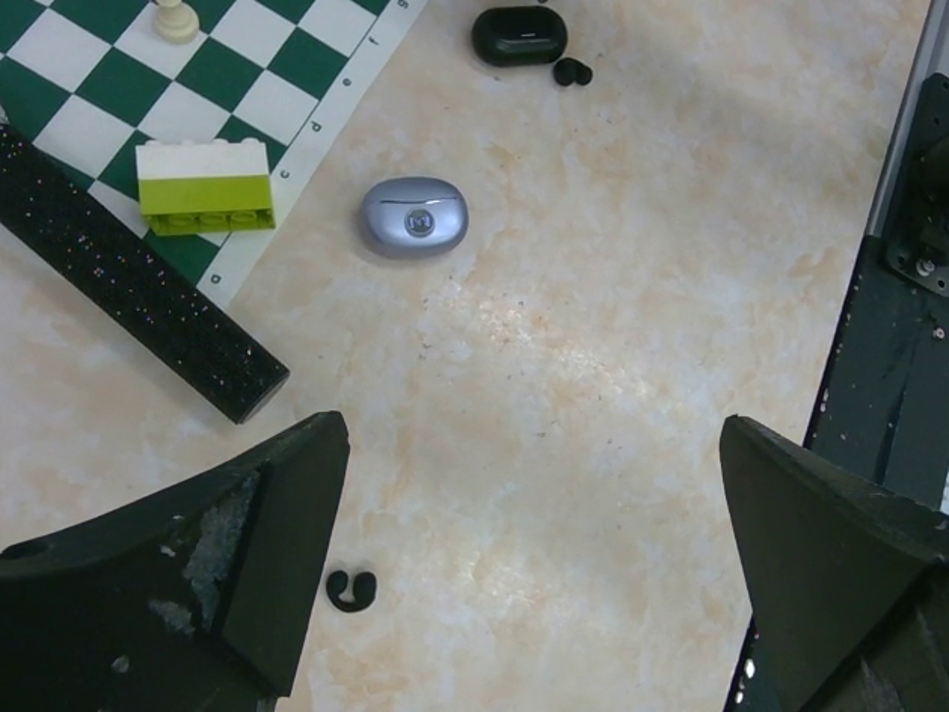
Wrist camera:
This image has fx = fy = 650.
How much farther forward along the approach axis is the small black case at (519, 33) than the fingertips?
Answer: 35.4 cm.
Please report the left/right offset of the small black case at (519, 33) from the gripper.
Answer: 0.6 cm to the left.
